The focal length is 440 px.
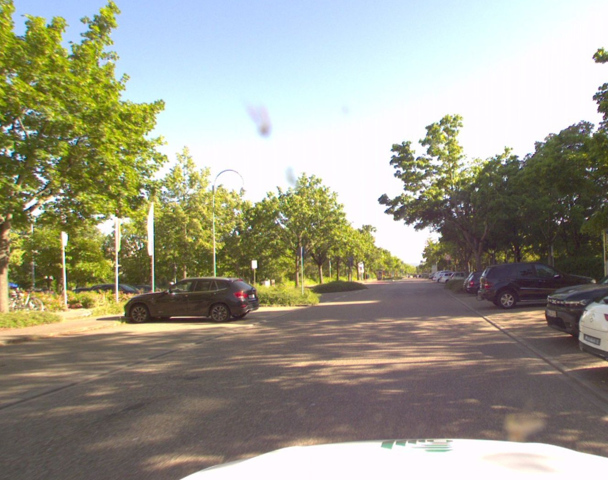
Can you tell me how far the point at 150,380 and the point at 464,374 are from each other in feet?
15.6

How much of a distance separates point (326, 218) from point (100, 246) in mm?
21451

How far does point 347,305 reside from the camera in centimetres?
2056

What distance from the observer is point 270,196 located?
4768 cm

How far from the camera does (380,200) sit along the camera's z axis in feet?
101

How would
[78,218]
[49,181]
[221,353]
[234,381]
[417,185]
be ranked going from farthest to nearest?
[417,185] → [78,218] → [49,181] → [221,353] → [234,381]

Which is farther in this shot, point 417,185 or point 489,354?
point 417,185

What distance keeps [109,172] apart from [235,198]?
31.2 meters

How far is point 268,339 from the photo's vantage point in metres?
11.0

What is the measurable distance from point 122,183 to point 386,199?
63.0 feet

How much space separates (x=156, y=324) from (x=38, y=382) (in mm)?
8127

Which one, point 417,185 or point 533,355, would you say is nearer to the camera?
point 533,355

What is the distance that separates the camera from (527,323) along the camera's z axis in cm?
1098

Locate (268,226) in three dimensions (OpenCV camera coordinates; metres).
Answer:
(-2.80, -1.12, 42.24)

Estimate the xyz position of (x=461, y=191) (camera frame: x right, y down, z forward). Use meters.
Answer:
(12.13, -3.80, 32.84)

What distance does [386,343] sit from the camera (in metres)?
9.29

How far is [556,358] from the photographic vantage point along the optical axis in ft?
21.4

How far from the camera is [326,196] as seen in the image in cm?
4409

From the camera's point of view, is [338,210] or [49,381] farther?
[338,210]

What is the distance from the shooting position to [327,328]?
12.5 meters

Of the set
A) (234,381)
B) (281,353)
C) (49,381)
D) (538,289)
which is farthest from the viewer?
(538,289)

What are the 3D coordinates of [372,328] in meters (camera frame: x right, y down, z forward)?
(1.92, 2.41, 12.09)

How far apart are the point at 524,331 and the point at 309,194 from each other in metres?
39.8
